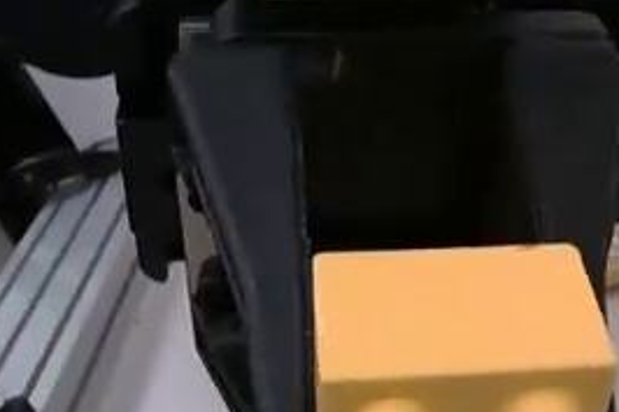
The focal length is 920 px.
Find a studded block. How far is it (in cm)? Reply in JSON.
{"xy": [464, 394], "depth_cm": 9.6}
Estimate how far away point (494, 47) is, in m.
0.16
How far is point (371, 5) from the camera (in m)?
0.17
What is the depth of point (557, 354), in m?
0.10
